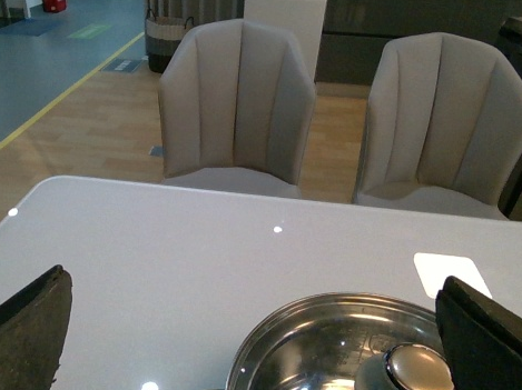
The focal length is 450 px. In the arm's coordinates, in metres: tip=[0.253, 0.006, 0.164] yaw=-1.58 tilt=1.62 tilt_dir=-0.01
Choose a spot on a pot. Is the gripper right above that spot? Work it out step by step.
Pot: pixel (301, 386)
Going straight down, the gripper lands: below the picture
Error right in the picture ~ 0.078 m
Error up in the picture ~ 0.187 m
Picture right, in the arm's axes = (cos(yaw), sin(yaw)) = (cos(-1.58), sin(-1.58)) = (-0.009, -1.000)
Picture up, in the arm's axes = (-sin(yaw), cos(yaw)) = (1.000, -0.009)
Move = error right * picture right + error up * picture up = 0.078 * (-0.009, -1.000) + 0.187 * (1.000, -0.009) = (0.186, -0.080) m
Goal = tip + move = (0.253, 0.006) + (0.186, -0.080) = (0.439, -0.074) m
Length of the move = sqrt(0.186**2 + (-0.080)**2) = 0.202 m
Lined up (within 0.02 m)? 0.202 >= 0.02, so no
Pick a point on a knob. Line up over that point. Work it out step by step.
Knob: pixel (420, 377)
Going straight down, the gripper lands: below the picture
Error right in the picture ~ 0.120 m
Error up in the picture ~ 0.103 m
Picture right, in the arm's axes = (cos(yaw), sin(yaw)) = (cos(-1.58), sin(-1.58)) = (-0.009, -1.000)
Picture up, in the arm's axes = (-sin(yaw), cos(yaw)) = (1.000, -0.009)
Move = error right * picture right + error up * picture up = 0.120 * (-0.009, -1.000) + 0.103 * (1.000, -0.009) = (0.102, -0.121) m
Goal = tip + move = (0.253, 0.006) + (0.102, -0.121) = (0.355, -0.115) m
Length of the move = sqrt(0.102**2 + (-0.121)**2) = 0.158 m
Lined up before moving (within 0.02 m)? 0.158 >= 0.02, so no
